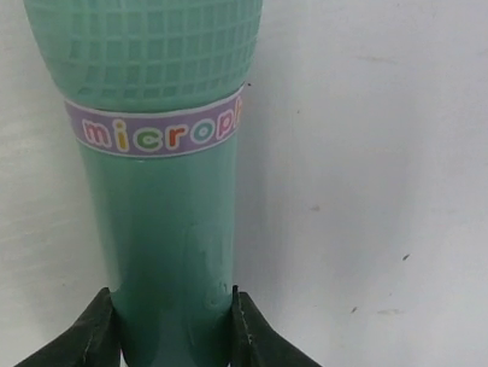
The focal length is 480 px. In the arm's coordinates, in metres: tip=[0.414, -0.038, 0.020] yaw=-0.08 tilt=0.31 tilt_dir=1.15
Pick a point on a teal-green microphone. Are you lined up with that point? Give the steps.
Teal-green microphone: pixel (165, 186)
Spot straight below the gripper: (179, 299)
Gap right in the picture: about -0.004 m
Gap up in the picture: about 0.057 m
Picture right, in the arm's axes = (cos(yaw), sin(yaw)) = (cos(-0.08), sin(-0.08)) = (0.997, -0.080)
Picture up, in the arm's axes = (-sin(yaw), cos(yaw)) = (0.080, 0.997)
Move = gap right * picture right + gap up * picture up = -0.004 * (0.997, -0.080) + 0.057 * (0.080, 0.997) = (0.001, 0.057) m
New position = tip + move = (0.414, -0.038) + (0.001, 0.057) = (0.415, 0.019) m
Length of the move = sqrt(0.001^2 + 0.057^2) = 0.057 m
Lined up (within 0.02 m)? 0.057 >= 0.02, so no
